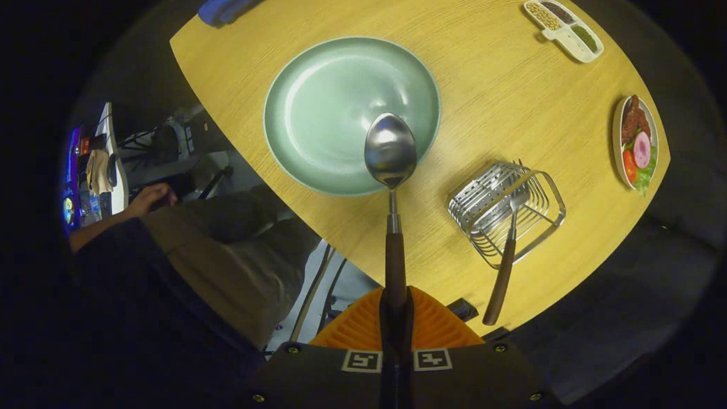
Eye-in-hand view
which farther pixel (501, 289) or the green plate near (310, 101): green plate near (310, 101)
